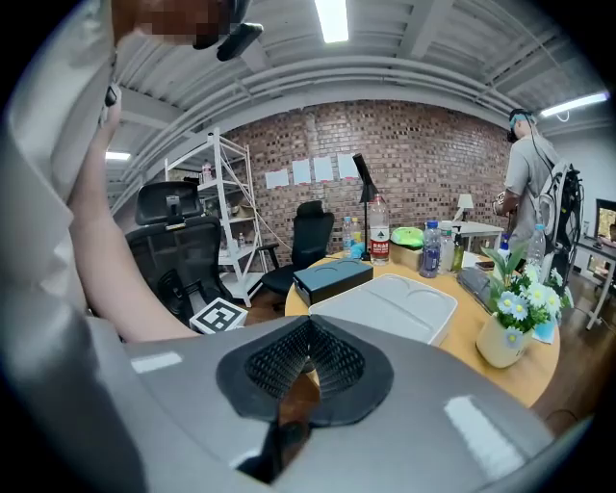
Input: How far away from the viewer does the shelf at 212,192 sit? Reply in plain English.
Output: The shelf at 212,192 sits about 1560 millimeters away.
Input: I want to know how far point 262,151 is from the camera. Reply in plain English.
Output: 1680 millimeters or so.
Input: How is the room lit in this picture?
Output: The room is lit by bright white tube lights on the ceiling.
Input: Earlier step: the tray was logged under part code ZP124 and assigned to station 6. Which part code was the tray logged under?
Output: The tray was logged under part code ZP124.
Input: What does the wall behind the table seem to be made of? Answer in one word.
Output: Brick
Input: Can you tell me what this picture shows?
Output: A fisheye view over a gripper shows a round wooden table with bottles, a dark box, a pale tray and a pot of flowers, in a room with office chairs, a white shelving unit and a person standing on the right.
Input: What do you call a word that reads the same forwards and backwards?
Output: A palindrome
